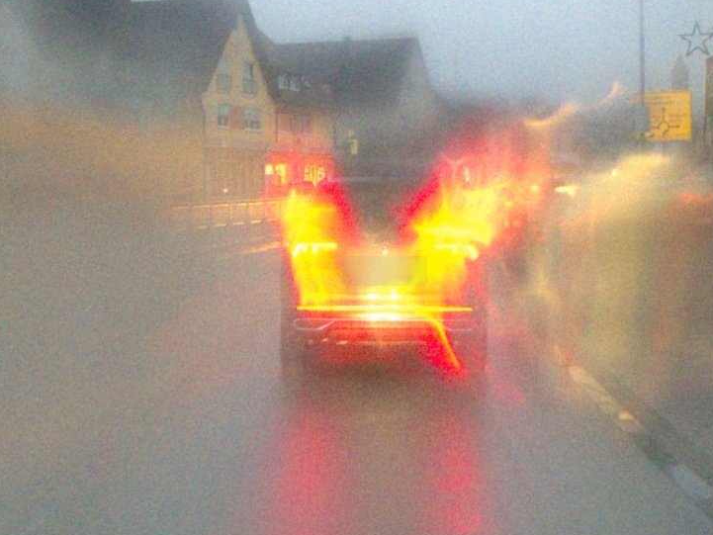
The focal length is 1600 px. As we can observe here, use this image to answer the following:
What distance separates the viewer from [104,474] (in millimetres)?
8552

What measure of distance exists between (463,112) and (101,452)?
4.76 metres

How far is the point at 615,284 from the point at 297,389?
6.70m

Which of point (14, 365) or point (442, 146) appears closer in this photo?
point (442, 146)

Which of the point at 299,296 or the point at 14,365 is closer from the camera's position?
the point at 299,296

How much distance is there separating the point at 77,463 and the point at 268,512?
5.80 feet

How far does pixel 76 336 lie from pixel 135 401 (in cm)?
534

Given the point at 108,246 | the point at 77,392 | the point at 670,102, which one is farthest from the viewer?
the point at 670,102

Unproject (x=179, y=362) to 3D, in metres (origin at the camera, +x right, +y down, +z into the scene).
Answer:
(-1.57, 0.80, 14.30)

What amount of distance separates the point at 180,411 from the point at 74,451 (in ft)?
5.26

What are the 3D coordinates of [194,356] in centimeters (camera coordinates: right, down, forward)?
(-148, 77, 1462)

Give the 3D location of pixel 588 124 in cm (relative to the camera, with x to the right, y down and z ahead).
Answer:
(726, -428, 4968)

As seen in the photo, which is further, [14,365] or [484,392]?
[14,365]

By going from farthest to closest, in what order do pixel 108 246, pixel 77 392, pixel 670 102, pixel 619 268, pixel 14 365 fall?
pixel 670 102, pixel 108 246, pixel 619 268, pixel 14 365, pixel 77 392

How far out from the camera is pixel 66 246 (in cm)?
2670

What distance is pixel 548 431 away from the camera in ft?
33.6

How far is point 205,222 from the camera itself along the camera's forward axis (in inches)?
1499

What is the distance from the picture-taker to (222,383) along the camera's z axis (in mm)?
12880

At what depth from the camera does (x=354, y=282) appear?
1296 centimetres

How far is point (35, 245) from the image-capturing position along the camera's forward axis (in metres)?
24.8

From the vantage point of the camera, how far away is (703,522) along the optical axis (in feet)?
24.6

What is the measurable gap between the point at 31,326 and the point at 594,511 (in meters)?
11.0

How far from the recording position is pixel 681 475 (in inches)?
348
